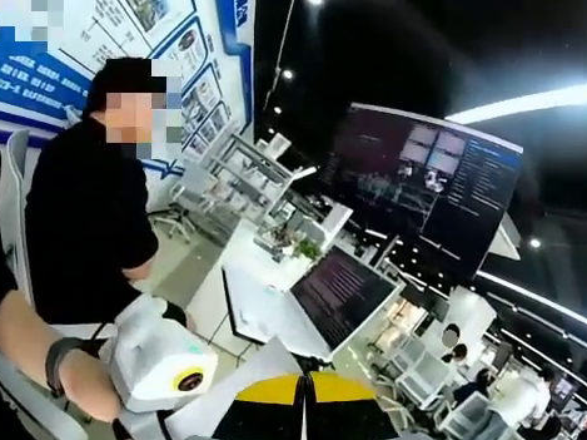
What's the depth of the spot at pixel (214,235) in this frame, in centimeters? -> Maybe 450.7cm.
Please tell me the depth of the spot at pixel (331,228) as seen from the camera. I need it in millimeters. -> Close to 3512mm.
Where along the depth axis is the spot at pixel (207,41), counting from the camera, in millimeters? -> About 1731mm from the camera.
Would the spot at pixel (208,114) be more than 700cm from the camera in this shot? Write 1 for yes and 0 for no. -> 0
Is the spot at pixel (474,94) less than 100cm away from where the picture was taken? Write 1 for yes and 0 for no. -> 0
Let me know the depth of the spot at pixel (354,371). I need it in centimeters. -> Around 312.0cm.
